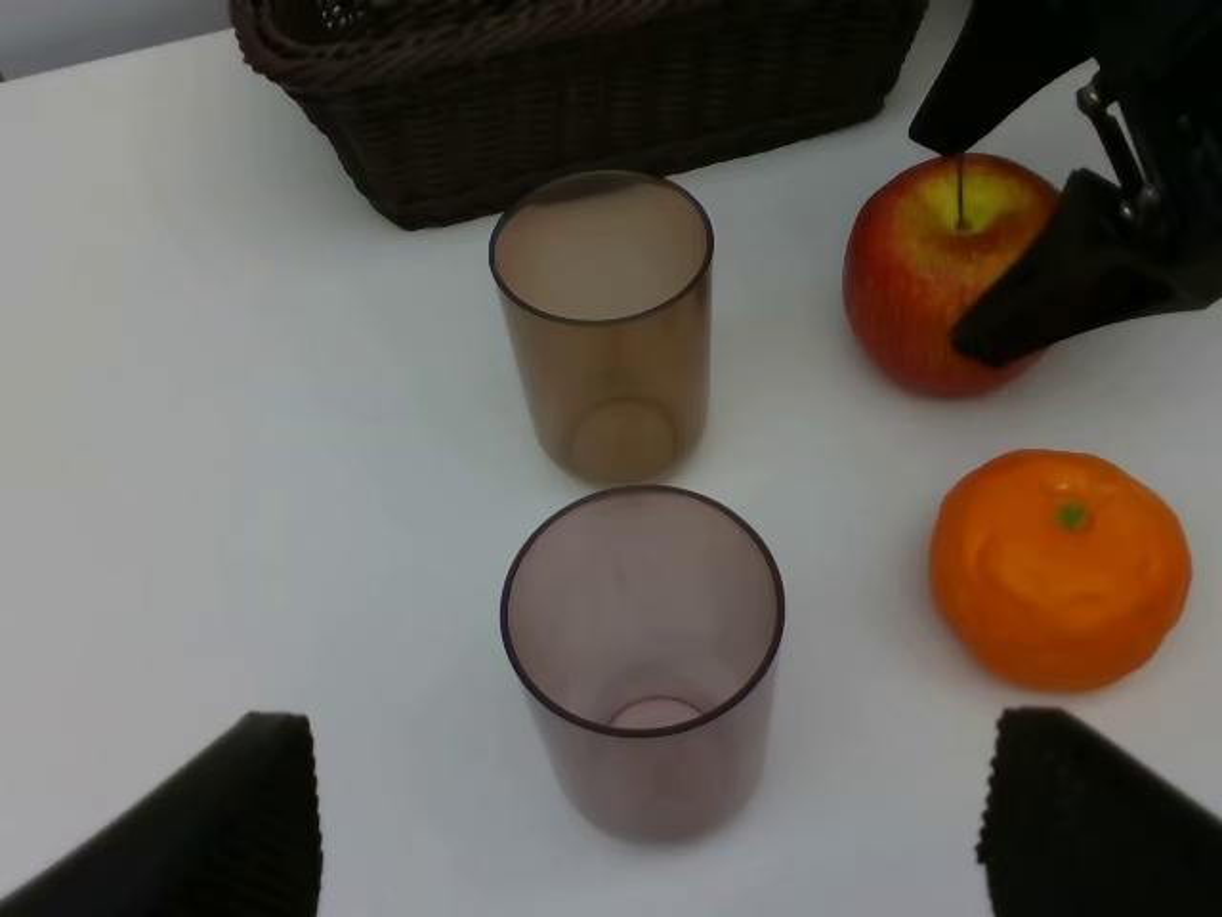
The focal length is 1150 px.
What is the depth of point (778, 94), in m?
0.50
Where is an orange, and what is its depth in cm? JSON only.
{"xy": [1058, 568], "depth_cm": 33.0}
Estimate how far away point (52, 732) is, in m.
0.37
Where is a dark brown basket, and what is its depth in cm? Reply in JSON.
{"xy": [573, 94], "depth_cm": 46.2}
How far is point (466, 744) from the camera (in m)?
0.36
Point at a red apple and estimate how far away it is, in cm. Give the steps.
Pixel: (938, 289)
Edge pixels: (927, 396), (961, 158)
Size in pixels = √((961 − 927)² + (396 − 158)²) = 240 px
Physical size ≈ 8.4 cm
Distance from the camera = focal length × physical size / size in pixels = 1150 × 8.4 / 240 = 40.2 cm
